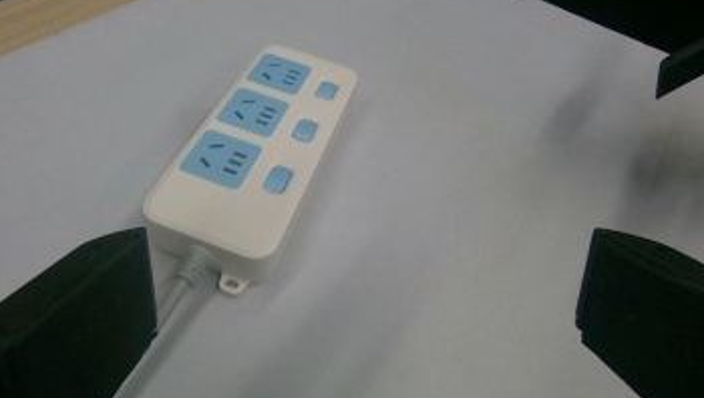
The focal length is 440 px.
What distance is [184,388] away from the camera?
0.617 ft

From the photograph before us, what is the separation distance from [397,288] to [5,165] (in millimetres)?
235

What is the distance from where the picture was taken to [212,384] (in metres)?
0.192

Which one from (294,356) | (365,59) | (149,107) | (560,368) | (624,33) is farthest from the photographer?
(624,33)

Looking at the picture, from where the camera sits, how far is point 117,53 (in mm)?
314

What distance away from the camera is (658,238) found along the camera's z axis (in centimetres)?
30.6

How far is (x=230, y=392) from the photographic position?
0.628 feet

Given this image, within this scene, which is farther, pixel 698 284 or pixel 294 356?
pixel 294 356

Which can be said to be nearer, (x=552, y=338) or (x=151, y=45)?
(x=552, y=338)

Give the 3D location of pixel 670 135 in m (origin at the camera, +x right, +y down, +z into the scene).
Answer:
(0.267, -0.053, 0.383)

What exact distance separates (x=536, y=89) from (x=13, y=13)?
444mm

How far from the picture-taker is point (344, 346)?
8.49 inches

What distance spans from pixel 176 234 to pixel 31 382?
0.161 meters

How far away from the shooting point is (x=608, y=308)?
0.081 meters

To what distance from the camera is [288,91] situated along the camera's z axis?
11.05 inches

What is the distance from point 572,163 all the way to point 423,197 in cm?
13.1

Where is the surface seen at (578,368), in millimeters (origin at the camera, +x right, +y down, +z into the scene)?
(120, 90, 235)

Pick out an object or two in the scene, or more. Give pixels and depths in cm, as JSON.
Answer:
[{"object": "strip", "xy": [252, 163], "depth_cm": 23.9}]
